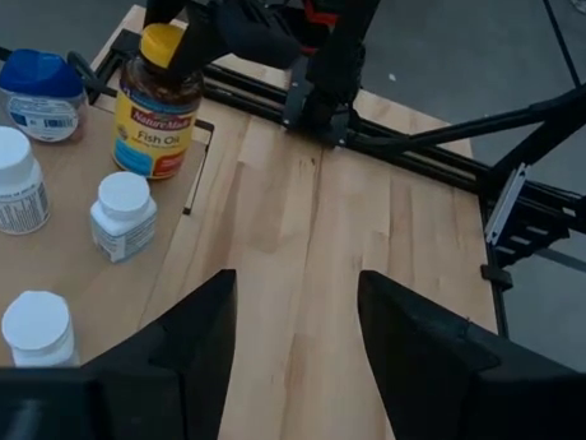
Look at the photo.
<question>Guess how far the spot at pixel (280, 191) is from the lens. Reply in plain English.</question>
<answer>The spot at pixel (280, 191) sits 678 mm from the camera.</answer>
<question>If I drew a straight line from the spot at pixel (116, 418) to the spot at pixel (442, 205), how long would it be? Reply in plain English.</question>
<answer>The spot at pixel (116, 418) and the spot at pixel (442, 205) sit about 814 mm from each other.</answer>
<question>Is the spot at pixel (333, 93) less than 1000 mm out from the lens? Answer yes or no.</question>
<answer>Yes.</answer>
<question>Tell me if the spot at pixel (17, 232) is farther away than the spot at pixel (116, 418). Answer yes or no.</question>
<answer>Yes.</answer>
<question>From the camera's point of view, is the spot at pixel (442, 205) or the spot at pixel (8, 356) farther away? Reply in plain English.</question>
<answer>Seen from the camera, of the spot at pixel (8, 356) and the spot at pixel (442, 205) the further one is the spot at pixel (442, 205).</answer>
